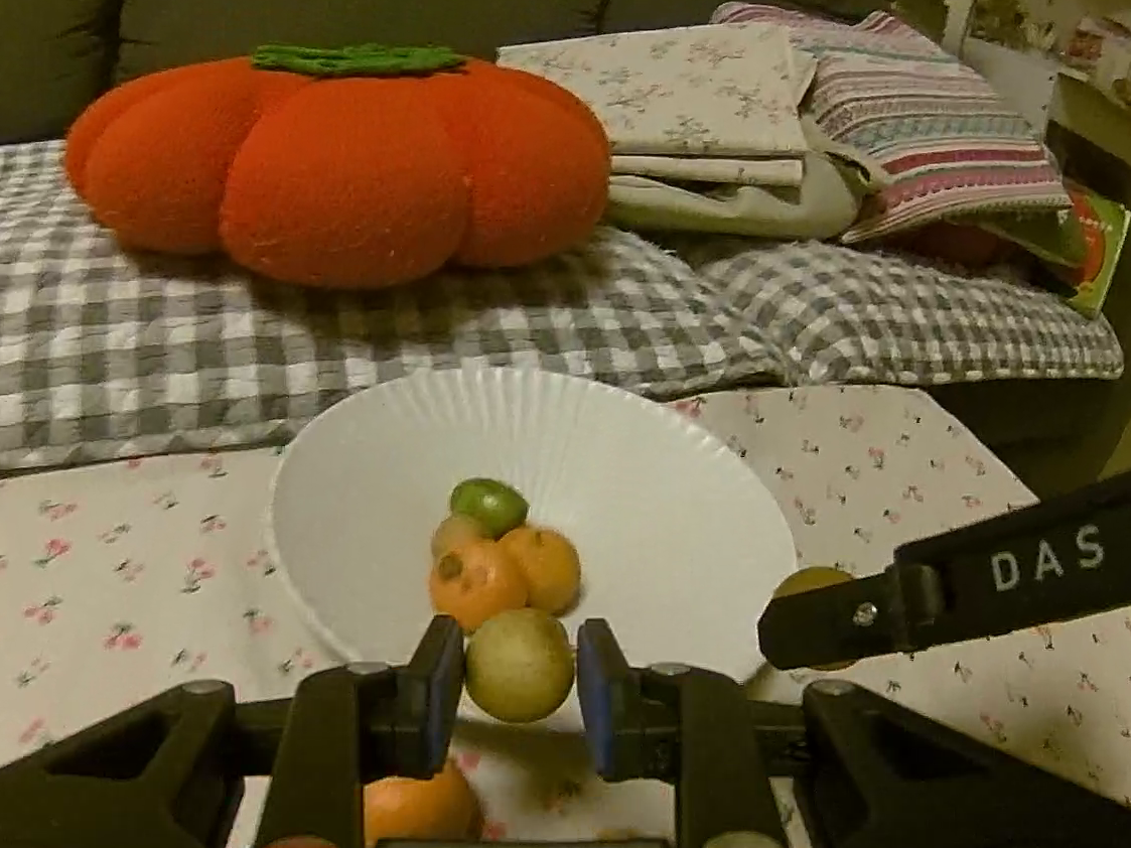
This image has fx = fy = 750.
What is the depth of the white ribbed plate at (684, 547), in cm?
31.0
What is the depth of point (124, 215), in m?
0.35
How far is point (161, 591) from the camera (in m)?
0.28
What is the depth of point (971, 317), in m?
0.59
